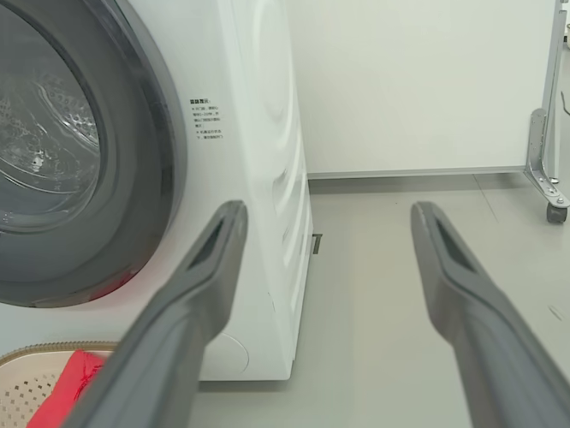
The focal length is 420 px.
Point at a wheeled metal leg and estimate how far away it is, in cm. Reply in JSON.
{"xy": [538, 121], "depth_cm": 104.1}
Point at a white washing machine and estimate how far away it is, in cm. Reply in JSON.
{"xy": [28, 31], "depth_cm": 42.2}
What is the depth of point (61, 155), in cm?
52.0
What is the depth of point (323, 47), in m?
1.008
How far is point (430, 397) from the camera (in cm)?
62.8
